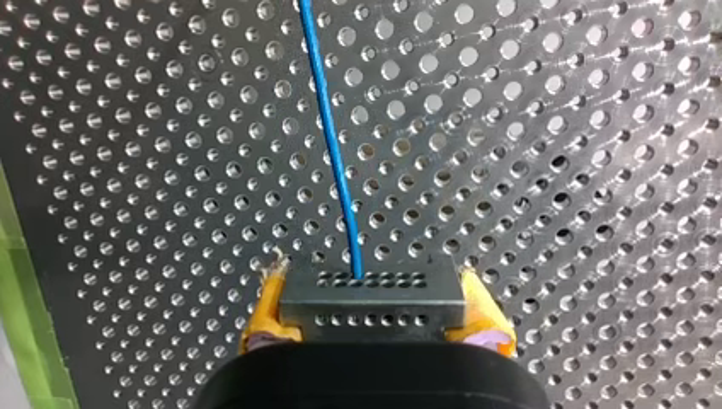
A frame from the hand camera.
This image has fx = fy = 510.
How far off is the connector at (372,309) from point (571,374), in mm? The connector at (372,309) lies at a distance from point (571,374) of about 238 millimeters.
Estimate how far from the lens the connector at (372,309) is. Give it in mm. From where the picture was taken, the connector at (372,309) is about 112 millimeters away.
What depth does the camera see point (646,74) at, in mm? The distance from the camera to point (646,74) is 247 millimeters.
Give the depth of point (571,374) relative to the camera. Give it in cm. The camera sees point (571,374) at a depth of 30.4 centimeters.
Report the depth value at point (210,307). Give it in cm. From where the picture was taken, point (210,307) is about 33.5 centimeters away.
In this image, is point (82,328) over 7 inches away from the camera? Yes.
